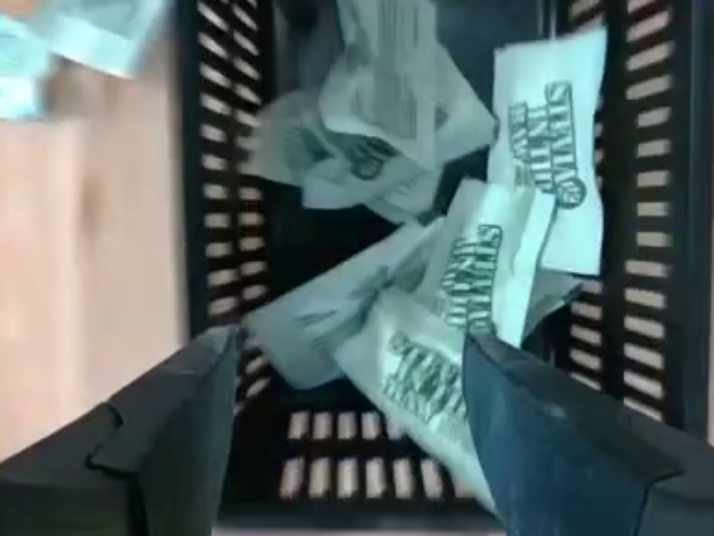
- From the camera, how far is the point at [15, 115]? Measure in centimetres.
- 17.8 cm.
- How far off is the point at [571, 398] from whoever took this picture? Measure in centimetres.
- 8.2 cm.
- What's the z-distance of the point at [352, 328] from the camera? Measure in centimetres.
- 16.5 cm.
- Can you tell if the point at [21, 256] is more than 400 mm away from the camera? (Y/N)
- N.
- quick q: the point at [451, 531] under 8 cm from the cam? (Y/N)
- N.
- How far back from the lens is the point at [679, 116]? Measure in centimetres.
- 13.4 cm.
